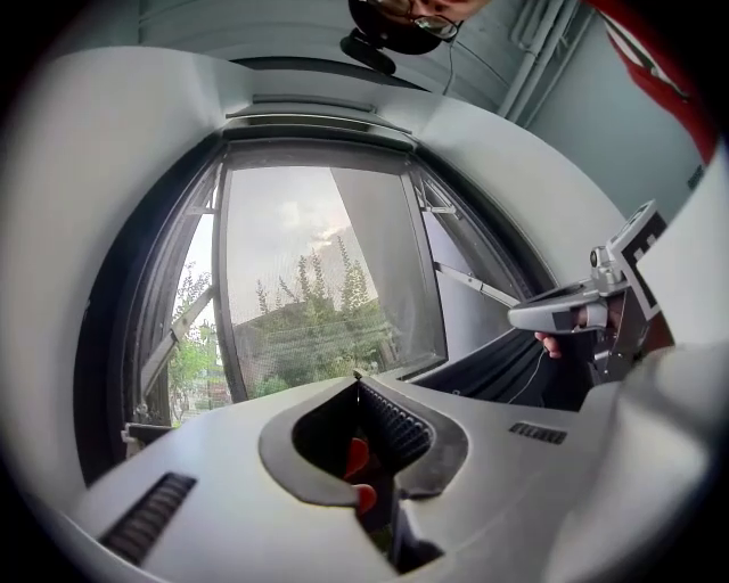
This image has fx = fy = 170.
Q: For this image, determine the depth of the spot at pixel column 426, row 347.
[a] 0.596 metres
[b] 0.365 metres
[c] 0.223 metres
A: a
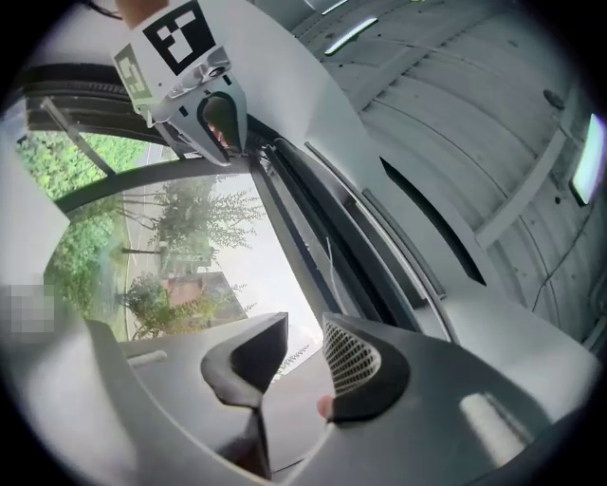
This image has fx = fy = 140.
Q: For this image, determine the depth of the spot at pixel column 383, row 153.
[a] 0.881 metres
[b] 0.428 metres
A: a
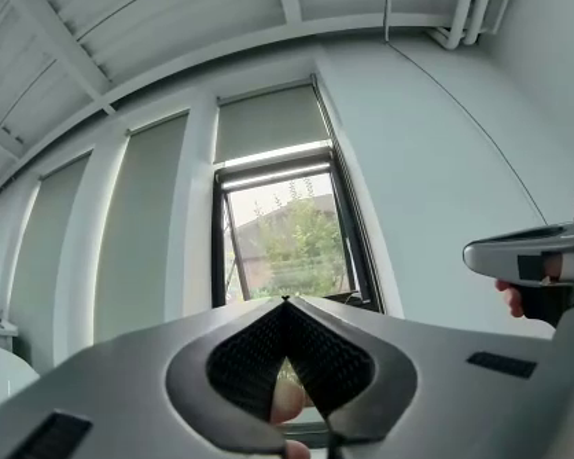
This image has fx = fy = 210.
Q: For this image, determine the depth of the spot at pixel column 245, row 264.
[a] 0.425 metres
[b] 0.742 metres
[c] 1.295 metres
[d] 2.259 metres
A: c
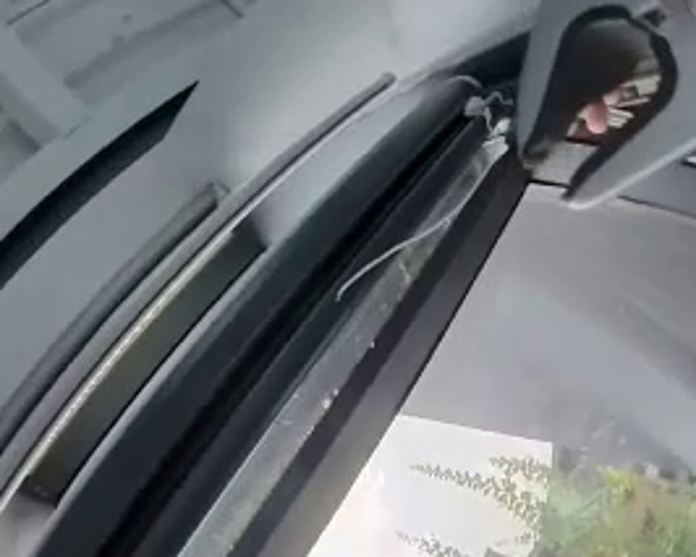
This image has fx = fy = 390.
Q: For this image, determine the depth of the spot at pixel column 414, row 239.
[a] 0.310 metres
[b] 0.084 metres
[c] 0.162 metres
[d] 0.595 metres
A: a
